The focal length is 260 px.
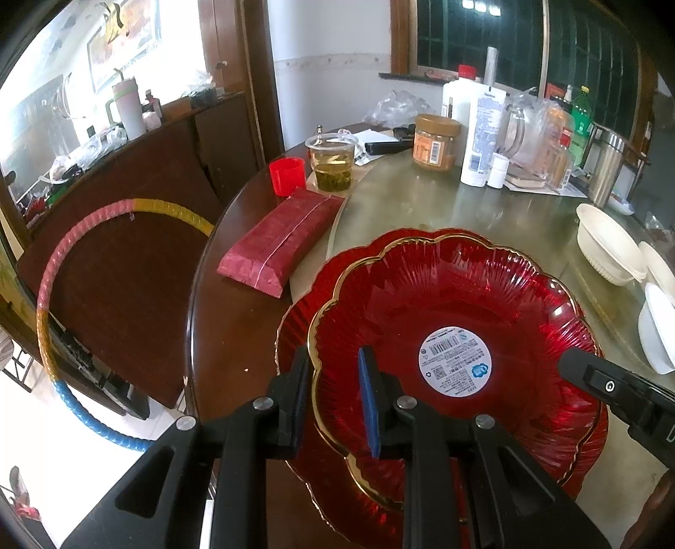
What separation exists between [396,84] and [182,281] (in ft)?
4.924

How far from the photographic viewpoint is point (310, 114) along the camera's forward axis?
1444 mm

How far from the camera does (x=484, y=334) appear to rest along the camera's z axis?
0.448 ft

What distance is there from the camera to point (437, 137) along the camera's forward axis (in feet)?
0.994

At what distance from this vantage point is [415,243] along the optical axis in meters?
0.155

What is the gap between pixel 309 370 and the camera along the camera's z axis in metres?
0.100

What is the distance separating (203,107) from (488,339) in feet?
4.056

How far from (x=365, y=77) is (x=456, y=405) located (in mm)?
1664

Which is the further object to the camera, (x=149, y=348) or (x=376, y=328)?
(x=149, y=348)

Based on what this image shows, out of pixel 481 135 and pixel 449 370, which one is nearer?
pixel 449 370

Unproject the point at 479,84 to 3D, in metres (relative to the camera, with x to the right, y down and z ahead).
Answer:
(0.187, -0.261, 0.221)

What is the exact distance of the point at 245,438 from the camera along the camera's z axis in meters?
0.061

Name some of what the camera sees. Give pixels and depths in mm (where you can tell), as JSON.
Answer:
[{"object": "round white label", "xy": [455, 362], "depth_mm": 129}, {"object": "red wrapped packet", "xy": [283, 241], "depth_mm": 265}, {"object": "hoop", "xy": [51, 279]}, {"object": "red cup", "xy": [287, 175], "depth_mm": 345}]

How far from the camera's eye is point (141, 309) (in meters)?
0.713

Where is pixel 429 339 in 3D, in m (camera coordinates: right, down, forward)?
(0.054, 0.031, 0.140)

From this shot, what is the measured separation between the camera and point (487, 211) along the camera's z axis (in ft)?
0.989
